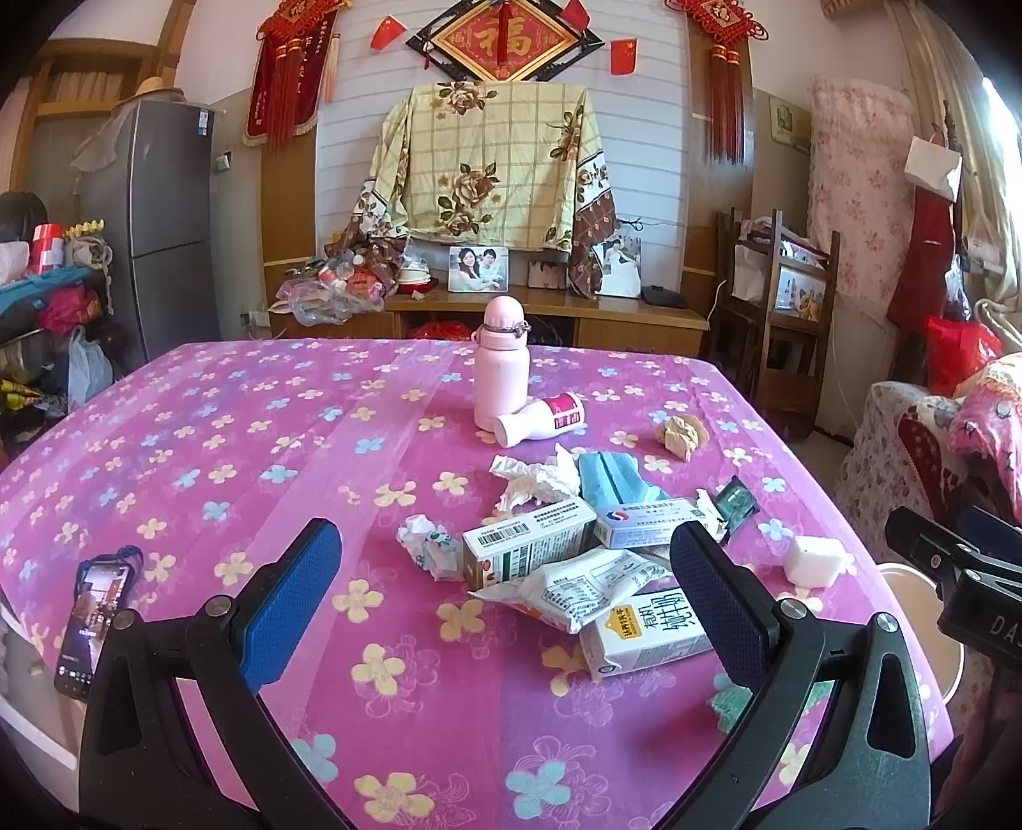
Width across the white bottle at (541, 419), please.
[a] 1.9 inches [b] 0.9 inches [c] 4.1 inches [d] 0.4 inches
a
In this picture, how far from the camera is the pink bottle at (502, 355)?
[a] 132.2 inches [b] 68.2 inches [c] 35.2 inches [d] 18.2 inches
d
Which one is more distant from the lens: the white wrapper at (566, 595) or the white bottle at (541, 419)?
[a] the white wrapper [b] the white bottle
b
